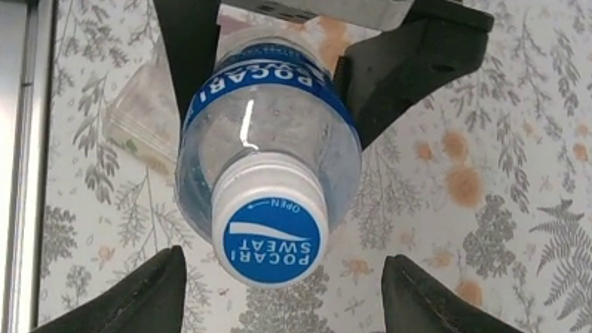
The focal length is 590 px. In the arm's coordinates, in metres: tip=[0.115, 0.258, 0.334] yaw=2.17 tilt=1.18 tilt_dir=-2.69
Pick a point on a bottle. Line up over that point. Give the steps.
Bottle: at (269, 149)
Where the gripper would land: (283, 266)
Offset right in the image: about -0.001 m
Offset up in the image: about 0.034 m
Image right, in the arm's axes = (cos(yaw), sin(yaw)) = (cos(2.17), sin(2.17)) = (-0.564, 0.826)
Image up, in the arm's axes = (-sin(yaw), cos(yaw)) = (-0.826, -0.564)
Move = offset right * image right + offset up * image up = -0.001 * (-0.564, 0.826) + 0.034 * (-0.826, -0.564) = (-0.028, -0.020) m
Target = tip + move = (0.115, 0.258) + (-0.028, -0.020) = (0.087, 0.238) m
Length of the move = sqrt((-0.028)^2 + (-0.020)^2) = 0.034 m
Lined up to begin with (within 0.02 m)? 0.034 >= 0.02, so no
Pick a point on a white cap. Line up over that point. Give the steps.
White cap: at (269, 207)
Where the gripper would land: (283, 266)
Offset right in the image: about -0.006 m
Offset up in the image: about 0.013 m
Image right, in the arm's axes = (cos(yaw), sin(yaw)) = (cos(2.17), sin(2.17)) = (-0.564, 0.826)
Image up, in the arm's axes = (-sin(yaw), cos(yaw)) = (-0.826, -0.564)
Move = offset right * image right + offset up * image up = -0.006 * (-0.564, 0.826) + 0.013 * (-0.826, -0.564) = (-0.007, -0.012) m
Target = tip + move = (0.115, 0.258) + (-0.007, -0.012) = (0.108, 0.246) m
Length of the move = sqrt((-0.007)^2 + (-0.012)^2) = 0.014 m
Lined up to begin with (within 0.02 m)? 0.014 < 0.02, so yes
